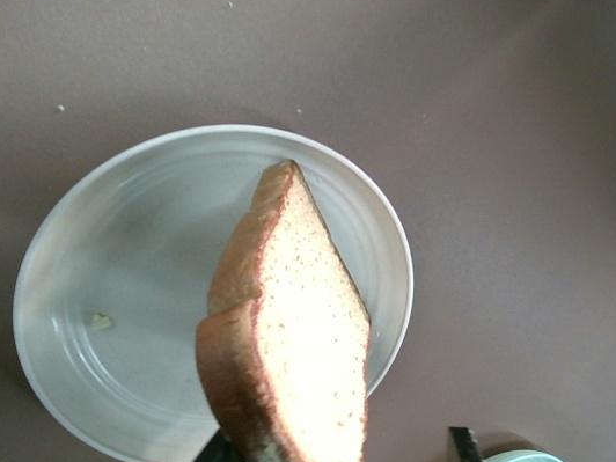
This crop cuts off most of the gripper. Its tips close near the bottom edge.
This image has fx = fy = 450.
How far is the beige plate seen at (92, 258) from the end effector fingertips?
[A] 3.5 in
[B] 9.9 in
[C] 5.9 in
C
